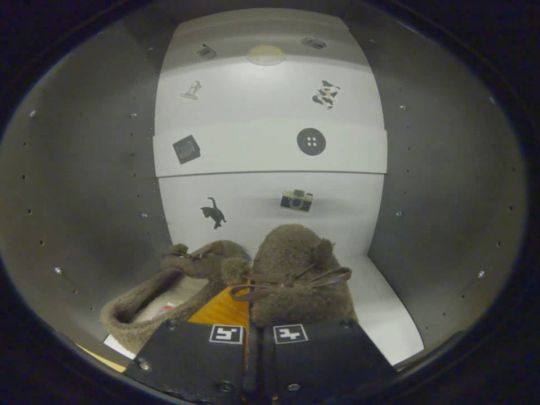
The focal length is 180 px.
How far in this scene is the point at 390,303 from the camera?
0.167 meters

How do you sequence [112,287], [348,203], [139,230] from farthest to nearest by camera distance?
[348,203]
[139,230]
[112,287]

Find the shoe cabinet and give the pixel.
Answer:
(76, 185)

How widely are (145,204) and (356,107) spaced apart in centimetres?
34.2

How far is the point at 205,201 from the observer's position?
253 millimetres

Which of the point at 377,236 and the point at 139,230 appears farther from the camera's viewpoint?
the point at 377,236

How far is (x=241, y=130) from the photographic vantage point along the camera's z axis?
0.226 metres

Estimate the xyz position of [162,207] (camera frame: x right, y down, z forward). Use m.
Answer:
(-0.169, 0.008, 0.257)

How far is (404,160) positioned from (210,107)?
273 mm

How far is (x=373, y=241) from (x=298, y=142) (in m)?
0.217

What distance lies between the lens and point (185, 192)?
0.249m

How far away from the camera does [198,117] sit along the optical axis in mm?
220

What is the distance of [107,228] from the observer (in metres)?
0.140

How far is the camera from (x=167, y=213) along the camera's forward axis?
0.856ft

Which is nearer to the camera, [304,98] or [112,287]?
[112,287]

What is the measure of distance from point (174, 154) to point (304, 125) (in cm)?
18.7

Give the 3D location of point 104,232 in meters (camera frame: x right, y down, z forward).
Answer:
(-0.176, 0.035, 0.136)

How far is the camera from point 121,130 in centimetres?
15.4
